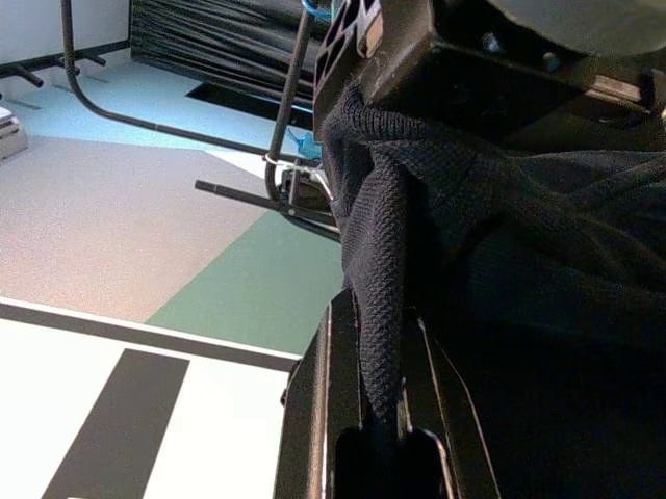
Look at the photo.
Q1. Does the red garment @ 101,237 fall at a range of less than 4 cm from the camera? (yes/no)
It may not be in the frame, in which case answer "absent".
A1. absent

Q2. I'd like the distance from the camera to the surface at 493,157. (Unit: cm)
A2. 8.2 cm

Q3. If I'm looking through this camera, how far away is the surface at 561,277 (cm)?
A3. 9.3 cm

